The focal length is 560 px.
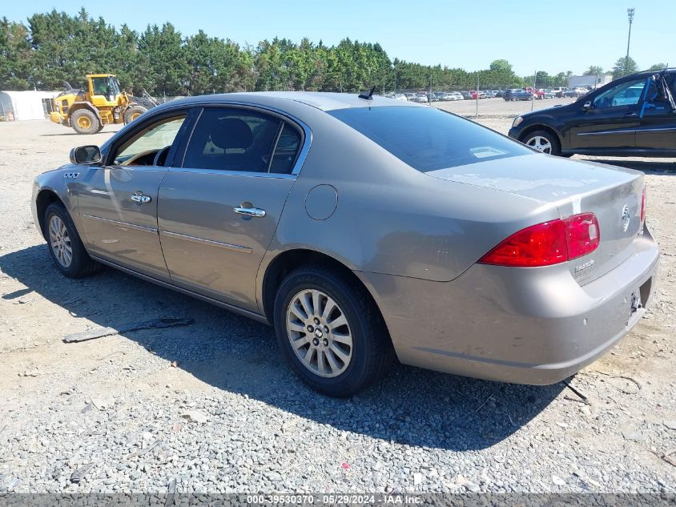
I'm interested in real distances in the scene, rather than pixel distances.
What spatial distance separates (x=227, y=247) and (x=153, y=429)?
1108 mm

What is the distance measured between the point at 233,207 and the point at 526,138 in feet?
29.3

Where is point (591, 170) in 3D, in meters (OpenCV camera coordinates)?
(1.37, -0.45, 3.02)

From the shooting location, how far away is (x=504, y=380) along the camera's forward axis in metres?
2.56

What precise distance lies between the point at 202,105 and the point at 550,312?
2.69 m

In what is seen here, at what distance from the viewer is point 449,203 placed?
252 centimetres

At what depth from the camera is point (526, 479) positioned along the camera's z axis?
2406 millimetres

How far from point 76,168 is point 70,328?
1.50 m

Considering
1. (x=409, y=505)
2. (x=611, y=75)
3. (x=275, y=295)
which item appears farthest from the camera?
(x=611, y=75)

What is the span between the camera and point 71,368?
3.55m

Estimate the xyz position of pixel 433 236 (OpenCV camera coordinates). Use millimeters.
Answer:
(430, -75, 2507)

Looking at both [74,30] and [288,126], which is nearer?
[288,126]

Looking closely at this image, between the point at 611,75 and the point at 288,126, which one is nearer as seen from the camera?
the point at 288,126

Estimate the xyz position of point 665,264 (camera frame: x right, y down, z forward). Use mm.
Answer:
(2924, 100, 4990)

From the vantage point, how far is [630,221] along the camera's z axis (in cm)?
292

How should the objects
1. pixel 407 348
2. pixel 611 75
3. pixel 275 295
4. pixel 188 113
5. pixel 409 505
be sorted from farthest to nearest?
pixel 611 75
pixel 188 113
pixel 275 295
pixel 407 348
pixel 409 505

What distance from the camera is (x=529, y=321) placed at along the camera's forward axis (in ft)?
7.75

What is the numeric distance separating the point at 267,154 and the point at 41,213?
3.29 meters

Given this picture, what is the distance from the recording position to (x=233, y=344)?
3.83 meters

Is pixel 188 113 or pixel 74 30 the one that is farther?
pixel 74 30

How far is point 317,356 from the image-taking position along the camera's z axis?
3100mm

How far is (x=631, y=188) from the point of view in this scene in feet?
9.58

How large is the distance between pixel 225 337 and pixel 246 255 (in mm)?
909
